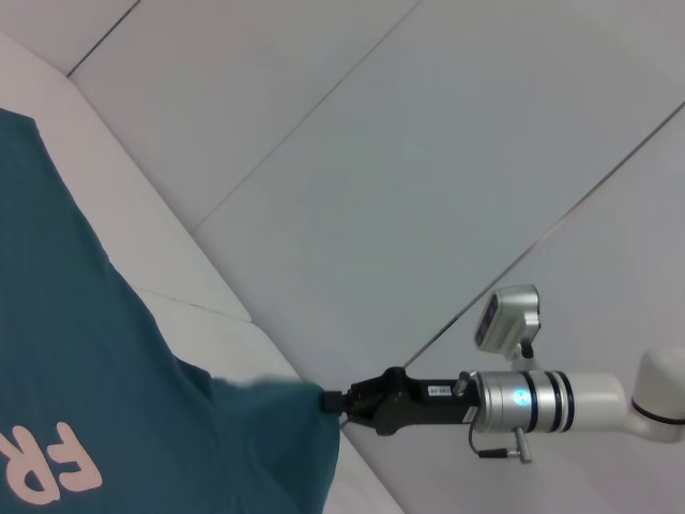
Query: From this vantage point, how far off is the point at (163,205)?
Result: Maybe 999 millimetres.
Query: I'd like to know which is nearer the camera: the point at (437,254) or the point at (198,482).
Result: Should be the point at (198,482).
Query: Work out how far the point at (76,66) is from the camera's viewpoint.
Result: Its depth is about 1115 millimetres.
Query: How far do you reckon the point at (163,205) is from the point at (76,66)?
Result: approx 322 millimetres
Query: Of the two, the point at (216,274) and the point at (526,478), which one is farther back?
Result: The point at (216,274), I'd say.
